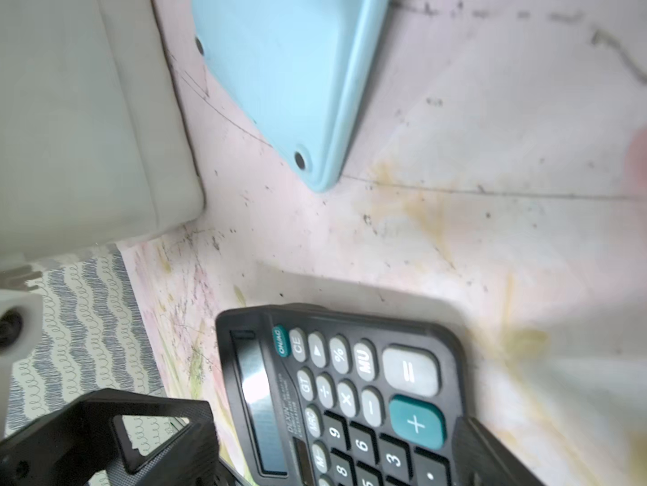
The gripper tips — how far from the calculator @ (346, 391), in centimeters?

The calculator @ (346, 391) lies roughly 4.9 cm from the fingertips.

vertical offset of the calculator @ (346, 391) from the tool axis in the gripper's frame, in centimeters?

The up/down offset of the calculator @ (346, 391) from the tool axis, in the tool frame, is 2.7 cm down.

